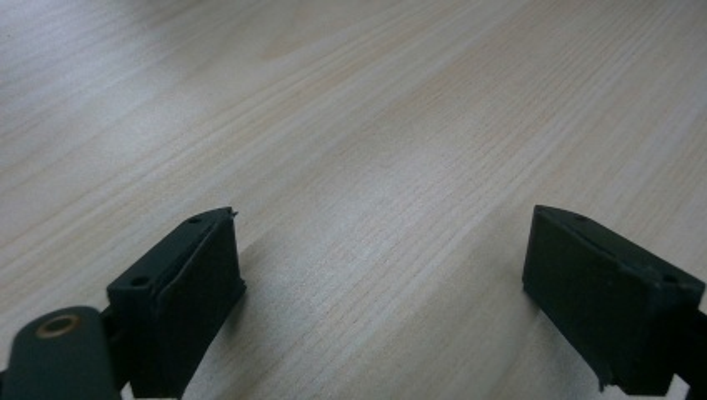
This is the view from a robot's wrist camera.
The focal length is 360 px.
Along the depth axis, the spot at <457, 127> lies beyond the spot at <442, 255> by one inch.
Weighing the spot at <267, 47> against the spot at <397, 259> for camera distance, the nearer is the spot at <397, 259>.
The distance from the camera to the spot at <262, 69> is six inches.
